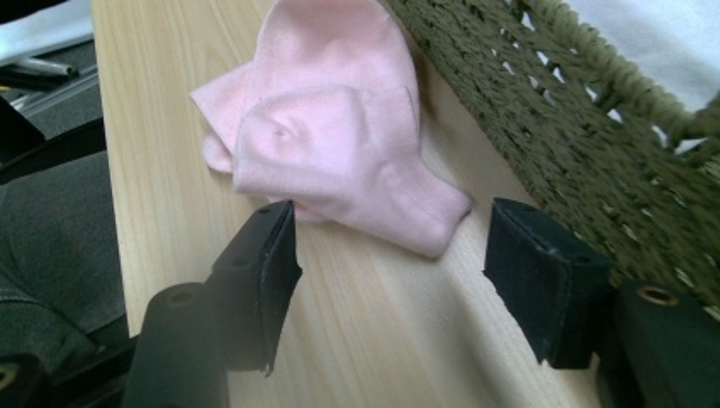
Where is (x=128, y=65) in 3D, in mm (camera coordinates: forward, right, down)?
(232, -146, -87)

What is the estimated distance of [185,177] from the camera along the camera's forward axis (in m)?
0.188

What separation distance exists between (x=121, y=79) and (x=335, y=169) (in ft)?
0.563

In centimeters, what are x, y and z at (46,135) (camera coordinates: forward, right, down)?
(117.4, -100.2, -21.9)

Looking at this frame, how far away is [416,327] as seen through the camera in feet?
0.465

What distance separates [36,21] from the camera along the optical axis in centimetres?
133.7

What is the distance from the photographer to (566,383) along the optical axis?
12.6 cm

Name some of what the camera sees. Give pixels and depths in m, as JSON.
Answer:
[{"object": "green wicker basket", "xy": [586, 145], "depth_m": 0.111}]

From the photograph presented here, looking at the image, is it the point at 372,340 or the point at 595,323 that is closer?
the point at 595,323

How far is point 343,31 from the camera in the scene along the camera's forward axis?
0.591 feet

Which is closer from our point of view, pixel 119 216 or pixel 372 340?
pixel 372 340

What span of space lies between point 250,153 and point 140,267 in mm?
79

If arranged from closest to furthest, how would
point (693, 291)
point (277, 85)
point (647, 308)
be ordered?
1. point (647, 308)
2. point (693, 291)
3. point (277, 85)

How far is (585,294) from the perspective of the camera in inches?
2.65

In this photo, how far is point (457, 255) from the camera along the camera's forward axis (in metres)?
0.150

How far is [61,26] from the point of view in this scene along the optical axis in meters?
1.303
